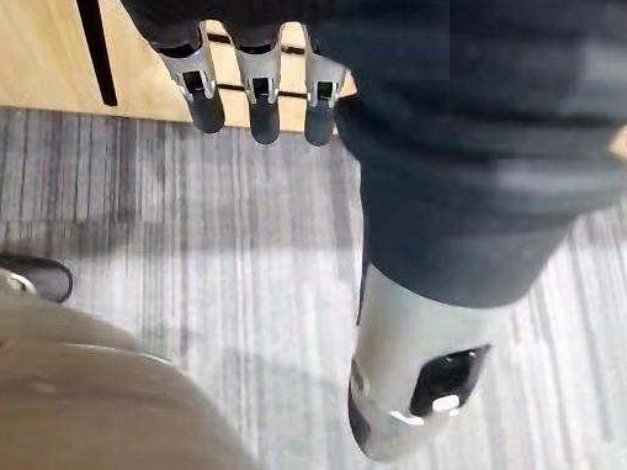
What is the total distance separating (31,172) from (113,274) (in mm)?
182

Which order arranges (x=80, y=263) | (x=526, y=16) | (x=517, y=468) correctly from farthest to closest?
(x=517, y=468)
(x=80, y=263)
(x=526, y=16)

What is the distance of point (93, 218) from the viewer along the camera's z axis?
0.529m

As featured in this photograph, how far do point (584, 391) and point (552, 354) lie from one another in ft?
0.397

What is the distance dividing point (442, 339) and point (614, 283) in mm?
1099

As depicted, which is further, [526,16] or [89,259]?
[89,259]

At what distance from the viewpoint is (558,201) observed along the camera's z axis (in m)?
0.064

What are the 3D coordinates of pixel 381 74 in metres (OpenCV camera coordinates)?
(0.011, -0.027, 0.063)

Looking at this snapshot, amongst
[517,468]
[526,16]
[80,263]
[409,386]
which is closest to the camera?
[526,16]

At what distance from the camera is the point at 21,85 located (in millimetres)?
469

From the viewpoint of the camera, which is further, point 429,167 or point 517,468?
point 517,468

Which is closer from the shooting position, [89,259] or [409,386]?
[409,386]

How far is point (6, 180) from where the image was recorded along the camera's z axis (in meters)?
0.497

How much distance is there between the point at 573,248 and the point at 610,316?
0.189 metres

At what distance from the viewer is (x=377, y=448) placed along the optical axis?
0.124 meters

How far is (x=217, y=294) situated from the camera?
57.4cm

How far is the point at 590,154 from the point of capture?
0.062 m

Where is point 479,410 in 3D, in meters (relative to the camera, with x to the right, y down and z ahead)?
(0.316, 0.333, 0.727)

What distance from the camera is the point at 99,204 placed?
535mm

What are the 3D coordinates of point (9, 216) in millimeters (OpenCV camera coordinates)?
(-412, -25, 493)

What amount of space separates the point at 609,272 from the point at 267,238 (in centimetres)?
86.2

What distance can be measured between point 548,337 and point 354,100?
92.6cm

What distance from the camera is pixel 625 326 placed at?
3.049ft
